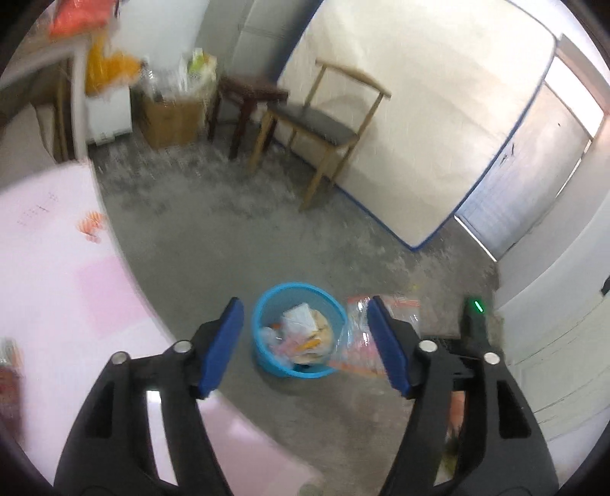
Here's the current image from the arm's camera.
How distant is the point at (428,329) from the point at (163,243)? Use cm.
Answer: 118.6 cm.
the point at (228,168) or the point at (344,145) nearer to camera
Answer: The point at (344,145).
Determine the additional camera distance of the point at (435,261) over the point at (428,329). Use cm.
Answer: 40.9 cm.
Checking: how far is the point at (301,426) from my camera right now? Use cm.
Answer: 51.9 cm.
